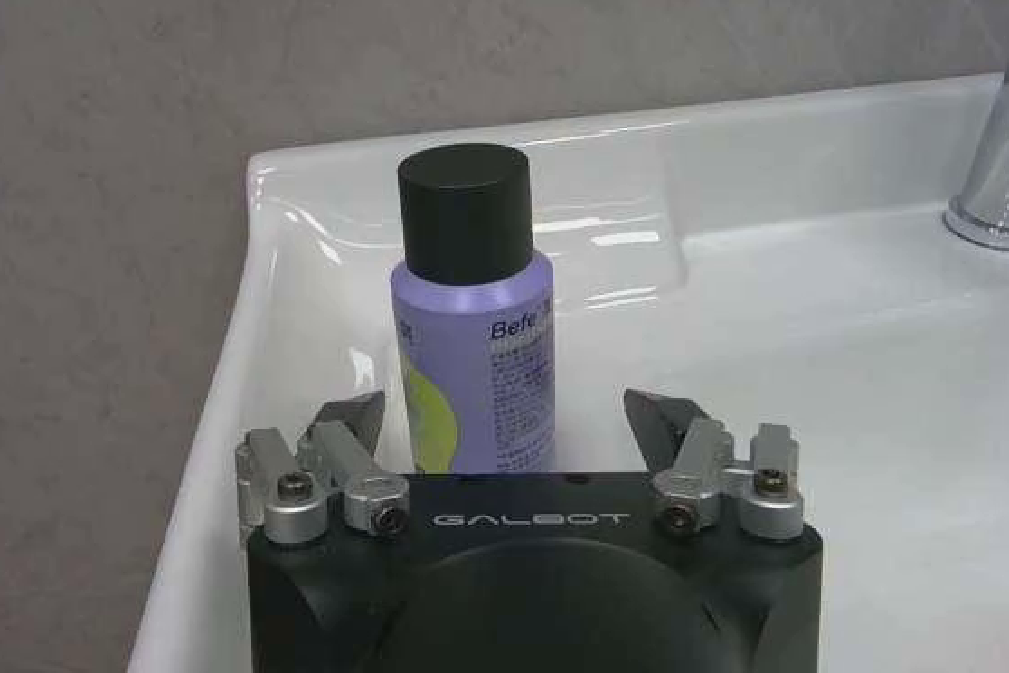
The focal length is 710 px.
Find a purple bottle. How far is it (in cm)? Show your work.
Position in the image: (471, 283)
Opposite edges: (395, 309), (552, 307)
Span in the image = √((552 − 395)² + (309 − 307)²) = 157 px
True span ≈ 4.2 cm
Depth = focal length × true span ÷ span in the image = 710 × 4.2 ÷ 157 = 19.0 cm
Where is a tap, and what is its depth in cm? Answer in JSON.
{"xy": [997, 212], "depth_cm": 37.2}
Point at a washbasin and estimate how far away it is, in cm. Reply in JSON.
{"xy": [760, 265], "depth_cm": 37.3}
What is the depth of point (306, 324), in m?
0.304
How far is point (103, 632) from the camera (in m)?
0.510
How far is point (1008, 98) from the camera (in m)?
0.353
